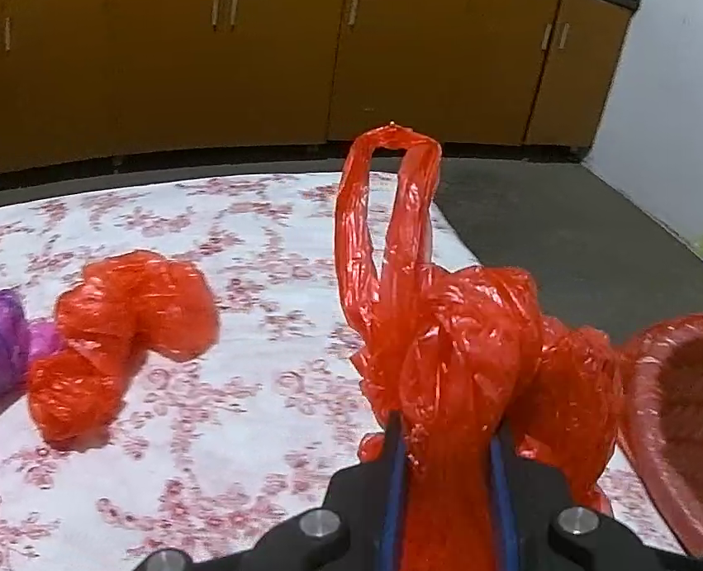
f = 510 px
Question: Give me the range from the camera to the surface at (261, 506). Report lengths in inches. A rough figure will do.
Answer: Depth: 9 inches.

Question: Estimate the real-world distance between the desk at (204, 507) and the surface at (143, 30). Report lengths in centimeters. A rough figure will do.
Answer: That's roughly 153 centimeters.

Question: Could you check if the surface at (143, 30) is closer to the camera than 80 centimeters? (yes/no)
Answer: No

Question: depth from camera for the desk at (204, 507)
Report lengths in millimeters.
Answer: It's 214 millimeters away.

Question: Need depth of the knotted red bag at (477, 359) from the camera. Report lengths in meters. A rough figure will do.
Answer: It's about 0.11 meters away.

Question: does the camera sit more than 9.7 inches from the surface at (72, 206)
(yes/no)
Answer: Yes

